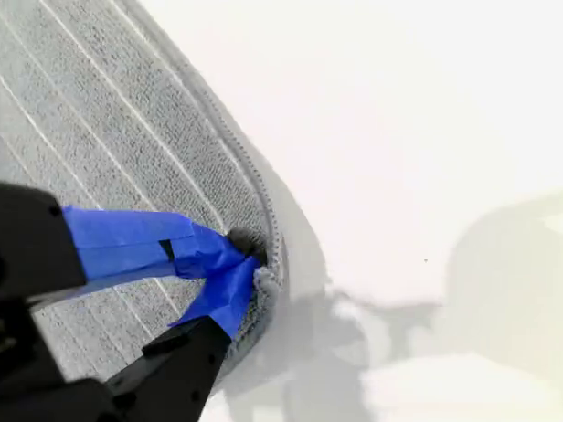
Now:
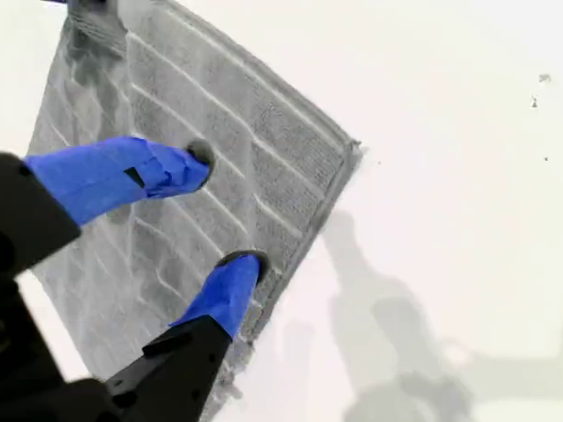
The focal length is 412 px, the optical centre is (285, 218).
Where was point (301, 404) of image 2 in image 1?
out of view
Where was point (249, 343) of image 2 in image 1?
hidden
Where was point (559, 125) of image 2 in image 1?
out of view
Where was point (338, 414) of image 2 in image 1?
out of view
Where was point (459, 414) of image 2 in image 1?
out of view
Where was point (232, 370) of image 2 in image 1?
hidden
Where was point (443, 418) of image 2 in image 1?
out of view
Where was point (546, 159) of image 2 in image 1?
out of view
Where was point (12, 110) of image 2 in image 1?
out of view
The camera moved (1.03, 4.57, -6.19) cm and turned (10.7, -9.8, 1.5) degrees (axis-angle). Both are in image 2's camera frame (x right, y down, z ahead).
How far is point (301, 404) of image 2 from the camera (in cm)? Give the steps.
Same point in image 1: out of view, so can't triangulate
Estimated depth ~ 23.0 cm
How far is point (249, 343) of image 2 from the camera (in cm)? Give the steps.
Same point in image 1: hidden, so can't triangulate
Estimated depth ~ 25.3 cm
